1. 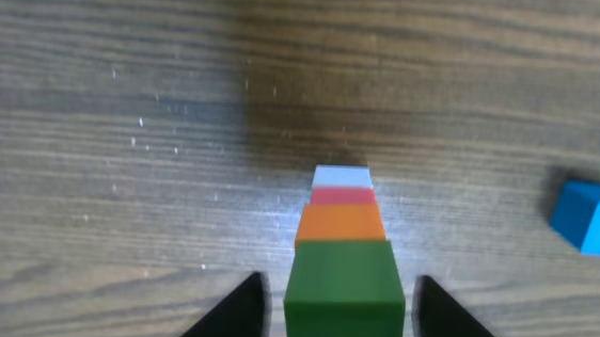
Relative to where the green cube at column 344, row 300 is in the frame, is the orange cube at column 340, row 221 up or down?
up

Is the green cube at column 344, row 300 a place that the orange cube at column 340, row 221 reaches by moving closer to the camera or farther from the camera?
closer

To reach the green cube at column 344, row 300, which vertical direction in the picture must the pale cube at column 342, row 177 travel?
down

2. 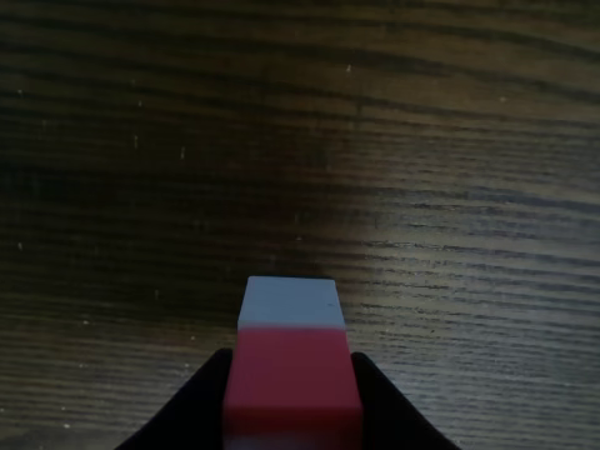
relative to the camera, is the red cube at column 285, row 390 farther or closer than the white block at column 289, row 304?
closer

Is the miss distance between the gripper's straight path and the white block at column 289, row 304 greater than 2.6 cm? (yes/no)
No.

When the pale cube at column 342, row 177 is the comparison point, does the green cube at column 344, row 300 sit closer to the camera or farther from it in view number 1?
closer

